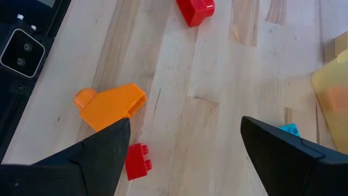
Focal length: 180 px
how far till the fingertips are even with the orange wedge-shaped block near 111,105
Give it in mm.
About 76 millimeters.
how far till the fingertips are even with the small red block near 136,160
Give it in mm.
About 46 millimeters.
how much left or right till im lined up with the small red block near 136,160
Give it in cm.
Maybe 4.7 centimeters to the left.
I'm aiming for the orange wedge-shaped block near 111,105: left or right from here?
Left, no doubt.
